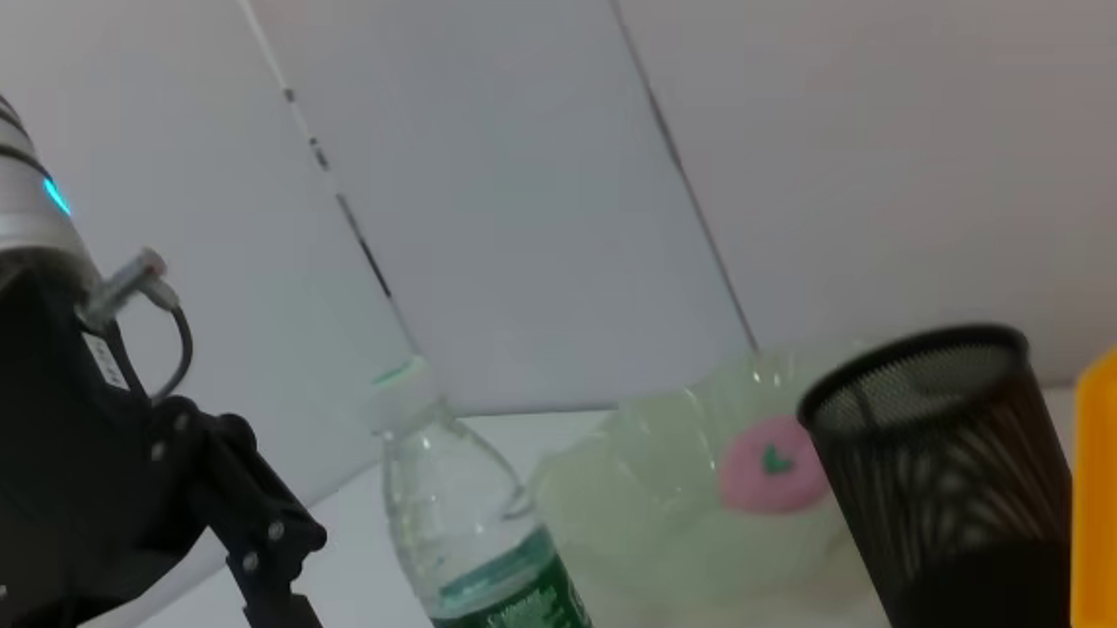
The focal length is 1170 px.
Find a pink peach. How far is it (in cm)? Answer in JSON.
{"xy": [771, 461], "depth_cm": 56.7}
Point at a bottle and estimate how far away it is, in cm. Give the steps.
Location: (495, 603)
Edge pixels: (418, 602), (549, 533)
Span in the image = sqrt((549 - 418)**2 + (602 - 533)**2) = 148 px
Physical span ~ 5.9 cm
Depth = focal length * physical span / span in the image = 1170 * 5.9 / 148 = 46.6 cm
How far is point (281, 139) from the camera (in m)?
1.008
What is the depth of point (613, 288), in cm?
82.7
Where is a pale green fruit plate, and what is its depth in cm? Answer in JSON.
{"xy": [650, 506], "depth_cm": 65.4}
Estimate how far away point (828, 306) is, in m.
0.693
